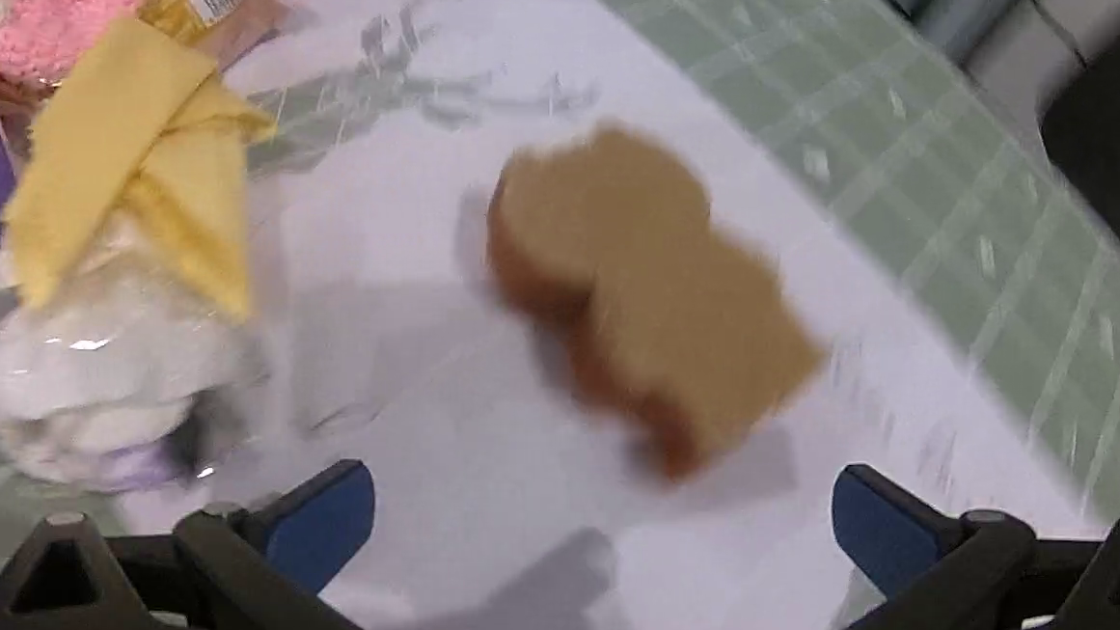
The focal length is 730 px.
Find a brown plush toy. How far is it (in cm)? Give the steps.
Position in the image: (678, 328)
Edge pixels: (524, 152), (754, 424)
Span in the image = sqrt((754 - 524)^2 + (424 - 152)^2) = 356 px
True span: about 11.3 cm
Depth = focal length * true span / span in the image = 730 * 11.3 / 356 = 23.2 cm
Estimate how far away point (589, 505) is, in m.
0.212
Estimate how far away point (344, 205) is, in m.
0.239
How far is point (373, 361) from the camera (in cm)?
21.4
